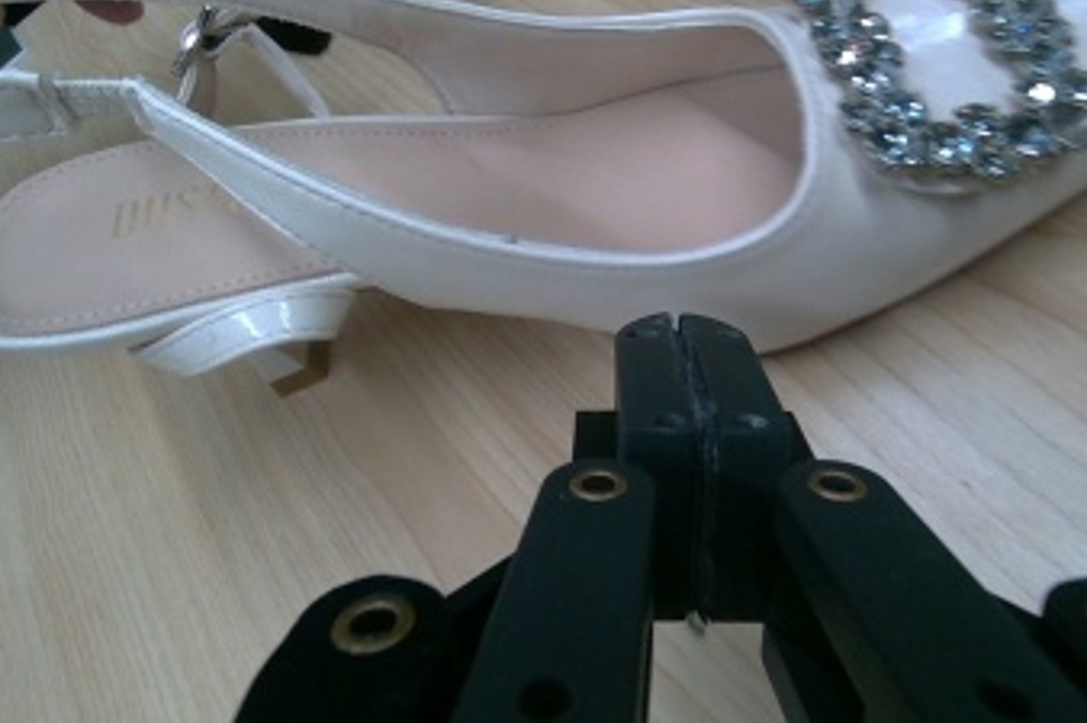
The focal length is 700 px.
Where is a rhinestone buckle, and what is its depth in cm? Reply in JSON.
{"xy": [988, 146], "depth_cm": 11.5}
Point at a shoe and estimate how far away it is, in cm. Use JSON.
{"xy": [699, 162], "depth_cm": 16.2}
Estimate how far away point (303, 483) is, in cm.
17.4
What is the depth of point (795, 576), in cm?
6.8
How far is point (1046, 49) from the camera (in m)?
0.116
